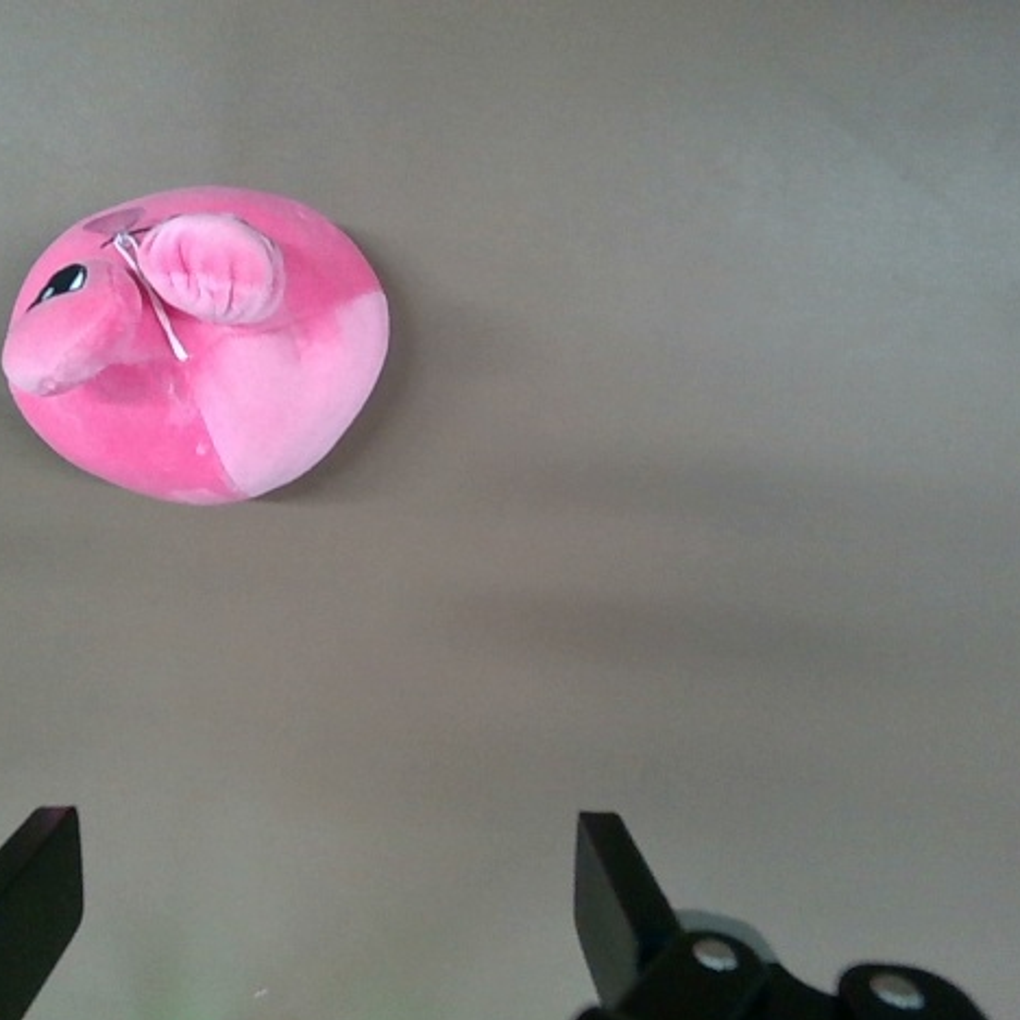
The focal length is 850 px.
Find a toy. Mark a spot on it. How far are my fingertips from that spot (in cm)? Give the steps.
Where the fingertips would meet: pixel (338, 833), depth ≈ 16.4 cm
Toy: pixel (197, 338), depth ≈ 34.9 cm
Forward = object depth − fingertip depth = 34.9 − 16.4 = 18.5 cm
Right of the fingertips ≈ -7.1 cm
Down from the fingertips ≈ -13.7 cm
Total distance = √(forward² + right² + down²) = √(18.5² + (-7.1)² + (-13.7)²) = 24.1 cm
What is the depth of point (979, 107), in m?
0.463
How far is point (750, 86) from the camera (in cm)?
45.7
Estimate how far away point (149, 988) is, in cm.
63.9
